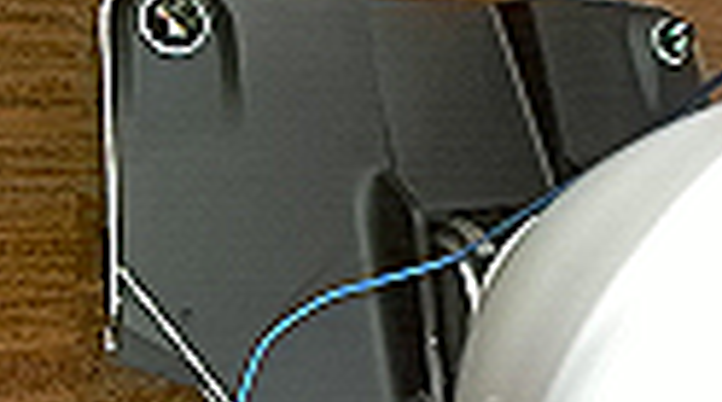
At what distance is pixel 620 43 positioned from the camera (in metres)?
0.594

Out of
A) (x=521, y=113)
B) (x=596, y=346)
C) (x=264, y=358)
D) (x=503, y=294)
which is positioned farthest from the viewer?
(x=521, y=113)

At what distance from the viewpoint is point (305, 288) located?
1.353 feet

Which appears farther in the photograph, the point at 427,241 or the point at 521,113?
the point at 521,113

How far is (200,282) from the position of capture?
394 mm

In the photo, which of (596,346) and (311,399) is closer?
(596,346)

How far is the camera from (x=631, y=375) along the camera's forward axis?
0.370 feet

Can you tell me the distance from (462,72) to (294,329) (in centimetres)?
32.4

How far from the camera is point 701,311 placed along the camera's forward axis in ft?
0.370

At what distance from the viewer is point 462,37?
57.7 cm

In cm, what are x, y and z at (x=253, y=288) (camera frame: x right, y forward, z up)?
(-8.2, 40.2, -6.6)

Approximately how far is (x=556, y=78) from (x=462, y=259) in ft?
0.941

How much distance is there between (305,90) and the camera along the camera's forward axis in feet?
1.494

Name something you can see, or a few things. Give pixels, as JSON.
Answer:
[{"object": "thin blue wire", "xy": [352, 288]}]

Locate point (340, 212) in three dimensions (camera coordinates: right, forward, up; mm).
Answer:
(-17, 435, -9)

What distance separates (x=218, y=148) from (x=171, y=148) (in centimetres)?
3.5

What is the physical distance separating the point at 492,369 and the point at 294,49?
0.378 metres

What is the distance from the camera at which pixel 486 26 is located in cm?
59.3
